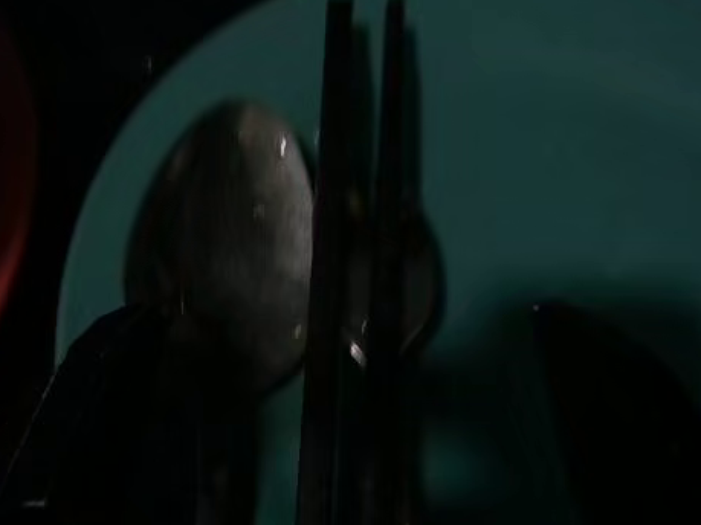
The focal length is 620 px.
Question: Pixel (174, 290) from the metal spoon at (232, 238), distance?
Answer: around 1.7 cm

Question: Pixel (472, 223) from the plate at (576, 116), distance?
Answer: around 4.2 cm

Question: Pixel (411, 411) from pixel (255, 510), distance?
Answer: around 3.5 cm

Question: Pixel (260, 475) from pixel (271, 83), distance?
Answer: around 9.3 cm

